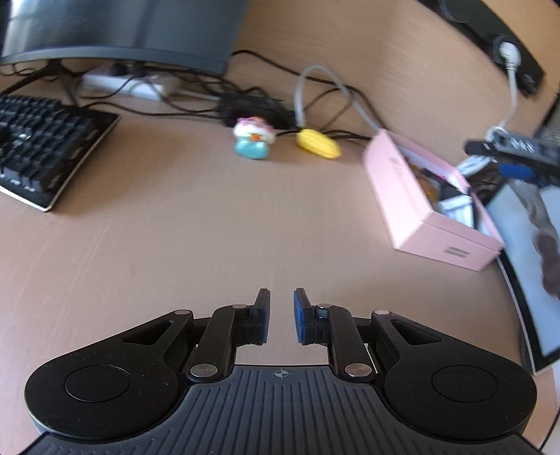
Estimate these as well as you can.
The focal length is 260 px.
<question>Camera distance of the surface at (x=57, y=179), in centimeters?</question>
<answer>The camera is 16.8cm from the surface at (x=57, y=179).</answer>
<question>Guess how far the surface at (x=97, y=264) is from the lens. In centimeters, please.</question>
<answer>16.4cm.</answer>
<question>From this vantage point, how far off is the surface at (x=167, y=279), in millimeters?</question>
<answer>Somewhere near 180mm.</answer>
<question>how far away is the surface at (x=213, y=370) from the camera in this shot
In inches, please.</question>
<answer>Estimated at 2.4in.</answer>
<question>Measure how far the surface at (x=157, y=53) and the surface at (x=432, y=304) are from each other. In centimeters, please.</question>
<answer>About 42.4cm apart.</answer>
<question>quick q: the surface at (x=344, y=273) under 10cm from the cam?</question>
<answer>no</answer>
